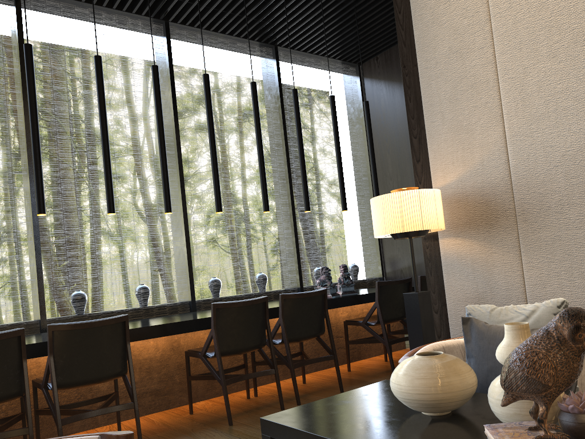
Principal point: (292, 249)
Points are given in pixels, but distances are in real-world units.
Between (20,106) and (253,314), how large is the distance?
3116 millimetres

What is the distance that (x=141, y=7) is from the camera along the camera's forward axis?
5.50 metres

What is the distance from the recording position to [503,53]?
8.27ft

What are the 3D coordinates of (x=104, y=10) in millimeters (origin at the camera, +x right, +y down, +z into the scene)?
(-1975, -2512, 5321)

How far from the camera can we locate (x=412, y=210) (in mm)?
2545

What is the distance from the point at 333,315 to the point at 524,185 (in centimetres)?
291

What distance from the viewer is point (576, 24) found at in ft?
7.36

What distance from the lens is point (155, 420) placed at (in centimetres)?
373

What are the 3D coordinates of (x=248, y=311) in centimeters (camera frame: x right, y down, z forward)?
(-32, 45, 362)

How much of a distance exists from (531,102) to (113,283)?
412cm

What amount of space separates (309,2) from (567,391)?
507 centimetres

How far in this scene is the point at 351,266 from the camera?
704 cm

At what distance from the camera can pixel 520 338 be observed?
122cm

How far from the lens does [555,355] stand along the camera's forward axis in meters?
1.00

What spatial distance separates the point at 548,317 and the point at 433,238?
0.97 m

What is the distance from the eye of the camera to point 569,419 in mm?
1111

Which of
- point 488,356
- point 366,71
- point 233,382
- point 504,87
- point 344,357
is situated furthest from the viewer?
point 366,71

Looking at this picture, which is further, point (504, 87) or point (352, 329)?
point (352, 329)

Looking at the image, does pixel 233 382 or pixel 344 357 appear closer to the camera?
pixel 233 382

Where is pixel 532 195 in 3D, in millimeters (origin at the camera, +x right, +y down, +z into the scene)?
(1160, -259, 2443)

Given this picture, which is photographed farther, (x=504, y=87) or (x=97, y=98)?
(x=97, y=98)

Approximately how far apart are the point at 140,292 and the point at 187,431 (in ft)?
7.44

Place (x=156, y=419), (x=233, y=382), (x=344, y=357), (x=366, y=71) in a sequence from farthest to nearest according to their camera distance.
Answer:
(x=366, y=71) → (x=344, y=357) → (x=156, y=419) → (x=233, y=382)
